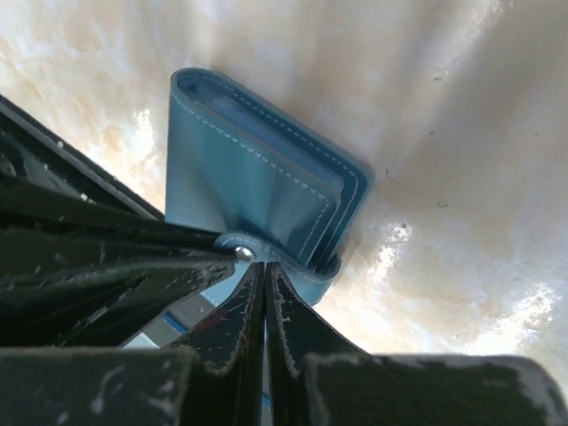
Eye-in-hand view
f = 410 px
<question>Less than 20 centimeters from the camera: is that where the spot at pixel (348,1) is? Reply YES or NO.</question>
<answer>YES</answer>
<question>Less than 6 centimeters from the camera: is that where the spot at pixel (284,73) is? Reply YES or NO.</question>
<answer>NO</answer>
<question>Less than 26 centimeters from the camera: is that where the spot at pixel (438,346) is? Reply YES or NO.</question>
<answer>YES</answer>
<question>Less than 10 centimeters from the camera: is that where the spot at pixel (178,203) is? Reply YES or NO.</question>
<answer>NO</answer>
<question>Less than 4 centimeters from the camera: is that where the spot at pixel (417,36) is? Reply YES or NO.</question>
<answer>NO</answer>
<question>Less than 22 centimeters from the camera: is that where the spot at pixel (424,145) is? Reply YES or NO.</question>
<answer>YES</answer>
